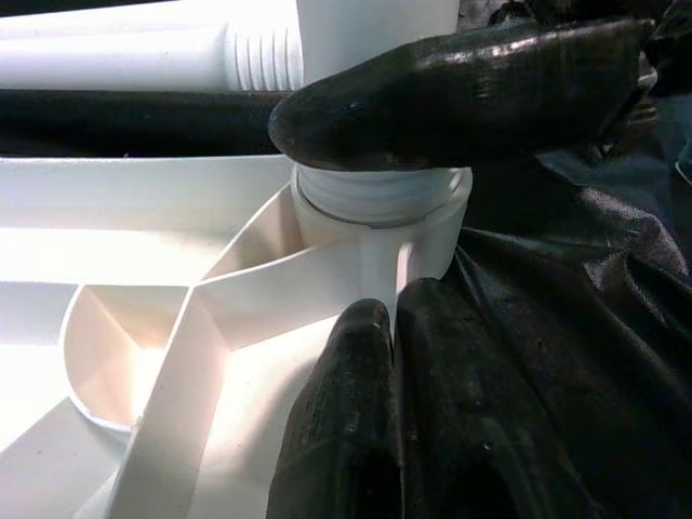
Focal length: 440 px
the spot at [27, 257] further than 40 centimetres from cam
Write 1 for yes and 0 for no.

0

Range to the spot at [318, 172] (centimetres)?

Roughly 12.1 centimetres.

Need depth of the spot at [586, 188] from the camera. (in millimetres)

Around 188 millimetres.

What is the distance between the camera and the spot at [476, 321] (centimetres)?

Somewhere near 7.5 centimetres.

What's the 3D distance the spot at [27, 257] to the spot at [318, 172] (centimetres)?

Roughly 16.1 centimetres.

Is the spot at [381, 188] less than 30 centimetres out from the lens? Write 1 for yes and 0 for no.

1

